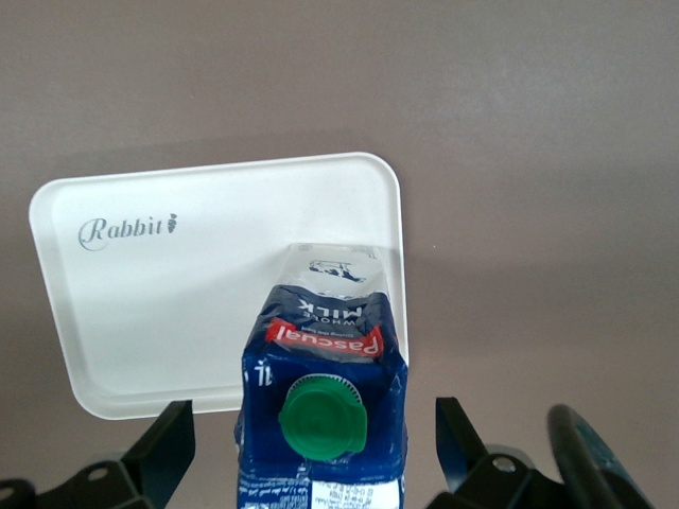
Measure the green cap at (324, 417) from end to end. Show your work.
Actual size ≈ 3.4 cm
Edge pixels: (279, 417), (366, 417)
Size in pixels = 366 − 279 = 87 px
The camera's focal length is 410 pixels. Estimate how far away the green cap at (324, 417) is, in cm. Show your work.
Distance = focal length × actual size ÷ size in pixels = 410 × 3.4 ÷ 87 = 16.0 cm
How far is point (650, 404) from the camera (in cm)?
39.8
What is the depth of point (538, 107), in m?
0.337
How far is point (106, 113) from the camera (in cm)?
33.1
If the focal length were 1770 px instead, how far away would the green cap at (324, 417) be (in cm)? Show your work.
Distance = focal length × actual size ÷ size in pixels = 1770 × 3.4 ÷ 87 = 69.2 cm
